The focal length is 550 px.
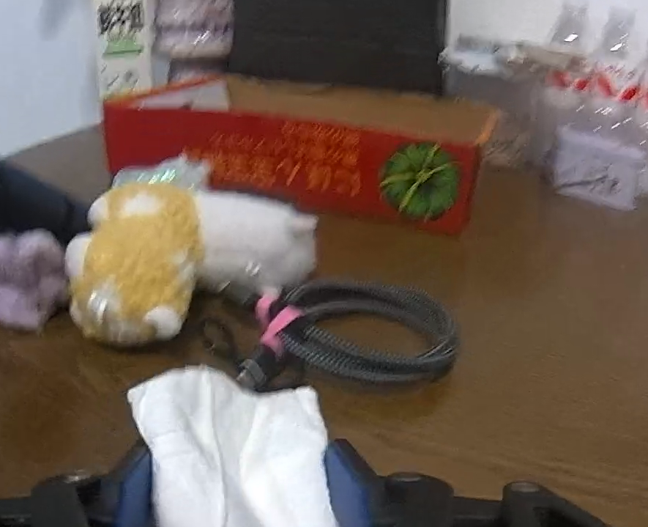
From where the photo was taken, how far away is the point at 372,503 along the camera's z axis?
0.095 metres

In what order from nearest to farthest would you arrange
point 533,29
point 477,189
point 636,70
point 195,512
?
1. point 195,512
2. point 477,189
3. point 636,70
4. point 533,29

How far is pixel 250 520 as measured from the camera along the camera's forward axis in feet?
0.367

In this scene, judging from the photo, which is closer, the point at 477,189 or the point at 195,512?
the point at 195,512

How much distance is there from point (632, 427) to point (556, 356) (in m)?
0.060

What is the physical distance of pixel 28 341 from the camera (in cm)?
23.9

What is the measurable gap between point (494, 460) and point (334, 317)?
0.114m

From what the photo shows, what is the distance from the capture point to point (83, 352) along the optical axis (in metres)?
0.235

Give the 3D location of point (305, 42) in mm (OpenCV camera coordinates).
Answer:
(-15, -263, 610)

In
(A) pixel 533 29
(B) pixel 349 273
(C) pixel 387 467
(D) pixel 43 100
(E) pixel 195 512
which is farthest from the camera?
(D) pixel 43 100

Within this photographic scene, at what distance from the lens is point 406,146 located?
381mm

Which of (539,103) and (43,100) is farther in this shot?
(43,100)

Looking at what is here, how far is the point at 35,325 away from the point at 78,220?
5.8cm

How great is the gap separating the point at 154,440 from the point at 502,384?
0.173 m

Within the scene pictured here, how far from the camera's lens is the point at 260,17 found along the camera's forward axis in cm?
61.8

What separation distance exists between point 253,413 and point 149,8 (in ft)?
2.131

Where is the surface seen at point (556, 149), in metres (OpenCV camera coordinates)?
(0.256, -0.128, 0.550)

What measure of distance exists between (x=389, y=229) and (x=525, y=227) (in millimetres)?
126

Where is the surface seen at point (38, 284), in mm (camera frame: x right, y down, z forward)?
(-139, 8, 240)

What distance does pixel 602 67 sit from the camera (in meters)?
0.558

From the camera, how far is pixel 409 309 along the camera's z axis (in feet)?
0.924

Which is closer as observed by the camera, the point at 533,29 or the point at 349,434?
the point at 349,434

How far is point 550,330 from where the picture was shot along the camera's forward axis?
0.945 ft
